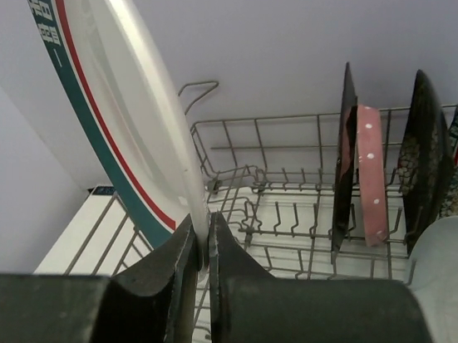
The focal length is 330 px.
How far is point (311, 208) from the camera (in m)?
0.588
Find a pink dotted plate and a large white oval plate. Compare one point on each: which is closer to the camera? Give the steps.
Pink dotted plate: pixel (369, 120), depth ≈ 39.4 cm
Large white oval plate: pixel (105, 56), depth ≈ 18.7 cm
Depths: 18.7 < 39.4
Closer: large white oval plate
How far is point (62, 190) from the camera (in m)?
0.824
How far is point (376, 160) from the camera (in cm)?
37.0
